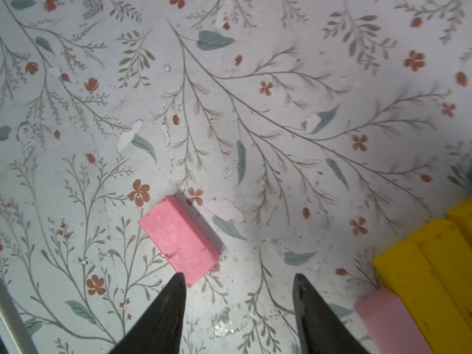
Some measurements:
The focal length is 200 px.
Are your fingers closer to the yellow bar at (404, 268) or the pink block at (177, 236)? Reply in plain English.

Comparing distances from the fingertips to the yellow bar at (404, 268) and to the pink block at (177, 236), the shorter one belongs to the pink block.

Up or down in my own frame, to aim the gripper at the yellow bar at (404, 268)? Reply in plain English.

For pointing at the yellow bar at (404, 268), the required vertical shift in the end effector's frame is down.

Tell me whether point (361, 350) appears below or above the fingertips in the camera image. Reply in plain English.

Point (361, 350) appears below the fingertips in the camera image.

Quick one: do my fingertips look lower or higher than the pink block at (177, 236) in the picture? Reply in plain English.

The fingertips are lower in the picture.

